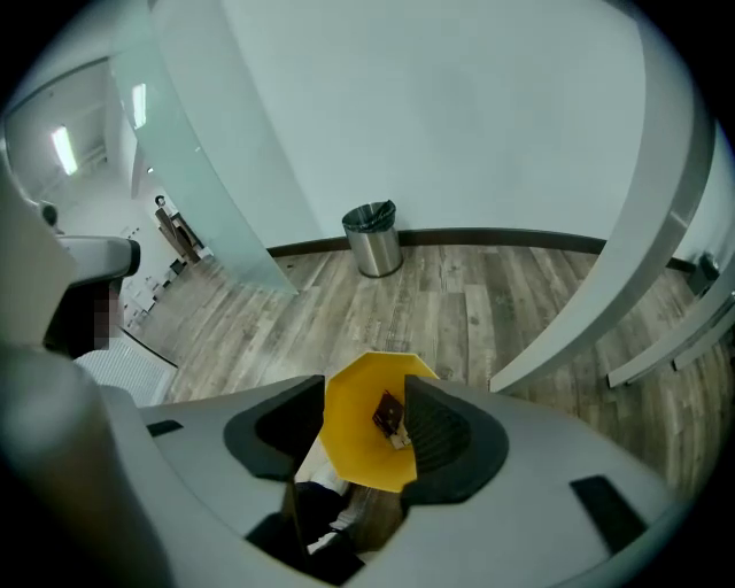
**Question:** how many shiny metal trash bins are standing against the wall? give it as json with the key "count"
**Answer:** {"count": 1}

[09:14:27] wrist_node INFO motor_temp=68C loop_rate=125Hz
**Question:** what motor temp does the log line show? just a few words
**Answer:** 68 degrees c

**Question:** i need the depth for the spot at pixel (353, 230)
Answer in centimeters. A rough figure will do. Use a full sentence.
**Answer:** The distance from the camera to the spot at pixel (353, 230) is 70cm.

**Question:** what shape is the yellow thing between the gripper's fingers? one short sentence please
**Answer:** it's roughly octagonal, with straight sides and angled corners.

**Question:** Along the viewing direction, how far away is the can @ (374, 248) in centimeters? A rough figure will do. Tell me briefly.
**Answer:** The camera is separated from the can @ (374, 248) by 75cm.

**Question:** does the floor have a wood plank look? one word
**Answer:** yes

